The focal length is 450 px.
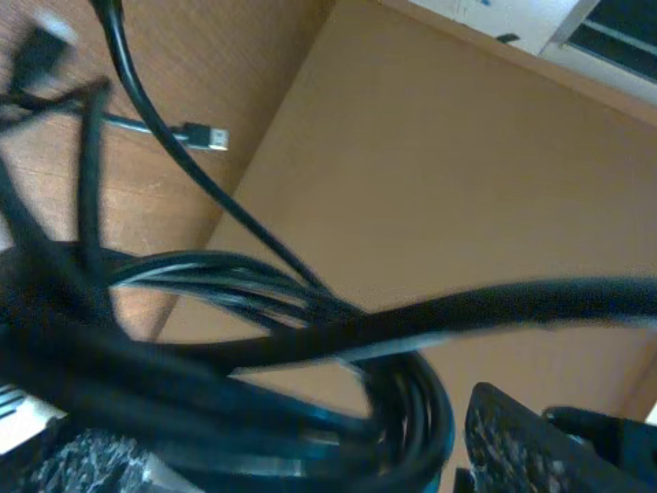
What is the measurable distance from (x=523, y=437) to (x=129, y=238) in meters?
0.602

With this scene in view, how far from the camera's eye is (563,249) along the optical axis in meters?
0.773

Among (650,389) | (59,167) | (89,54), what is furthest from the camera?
(650,389)

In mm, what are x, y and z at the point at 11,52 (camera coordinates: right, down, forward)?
(-235, -144, 321)

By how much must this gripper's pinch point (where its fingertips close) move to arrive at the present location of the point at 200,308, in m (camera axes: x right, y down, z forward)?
(-0.252, 0.090, 0.785)

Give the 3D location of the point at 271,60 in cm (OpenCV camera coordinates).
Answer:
(-9.2, -29.8, 71.2)

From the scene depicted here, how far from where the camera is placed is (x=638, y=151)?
760 millimetres

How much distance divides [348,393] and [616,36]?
2.472 ft

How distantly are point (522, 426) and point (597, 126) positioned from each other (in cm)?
85.1

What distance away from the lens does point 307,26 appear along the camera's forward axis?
0.763m

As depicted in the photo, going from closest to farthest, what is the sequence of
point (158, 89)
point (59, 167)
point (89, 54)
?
point (89, 54) < point (59, 167) < point (158, 89)

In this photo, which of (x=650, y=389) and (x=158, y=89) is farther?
(x=650, y=389)

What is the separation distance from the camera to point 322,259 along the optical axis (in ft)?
2.770

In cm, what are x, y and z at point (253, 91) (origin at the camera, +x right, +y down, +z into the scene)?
(-12.0, -24.9, 71.0)

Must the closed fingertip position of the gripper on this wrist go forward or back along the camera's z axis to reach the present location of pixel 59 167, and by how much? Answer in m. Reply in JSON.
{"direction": "forward", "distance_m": 0.325}

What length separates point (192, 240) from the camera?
786mm

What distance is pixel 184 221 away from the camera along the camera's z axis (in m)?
0.719

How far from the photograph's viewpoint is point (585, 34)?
766 mm

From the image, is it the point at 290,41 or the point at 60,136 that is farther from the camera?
the point at 290,41

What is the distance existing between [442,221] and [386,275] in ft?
0.466

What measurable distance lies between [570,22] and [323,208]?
497 millimetres

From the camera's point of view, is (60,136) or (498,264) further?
(498,264)

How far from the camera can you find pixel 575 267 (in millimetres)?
769

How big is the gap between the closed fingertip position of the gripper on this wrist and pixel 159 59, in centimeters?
47.6

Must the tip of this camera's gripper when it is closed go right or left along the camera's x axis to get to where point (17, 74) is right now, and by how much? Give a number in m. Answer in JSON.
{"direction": "left", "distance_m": 0.236}

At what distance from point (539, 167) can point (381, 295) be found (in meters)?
0.359

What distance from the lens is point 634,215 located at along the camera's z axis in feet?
2.479
